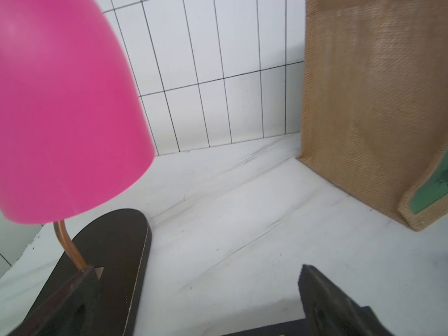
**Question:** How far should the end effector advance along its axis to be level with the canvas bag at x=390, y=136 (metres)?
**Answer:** Something like 0.143 m.

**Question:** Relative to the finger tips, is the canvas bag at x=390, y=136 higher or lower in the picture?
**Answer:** In the picture, the canvas bag at x=390, y=136 appears higher than the finger tips.

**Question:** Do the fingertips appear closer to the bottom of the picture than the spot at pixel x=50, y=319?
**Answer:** No.

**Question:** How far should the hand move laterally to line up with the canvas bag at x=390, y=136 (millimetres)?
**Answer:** 207 mm to the right to line up with the canvas bag at x=390, y=136.

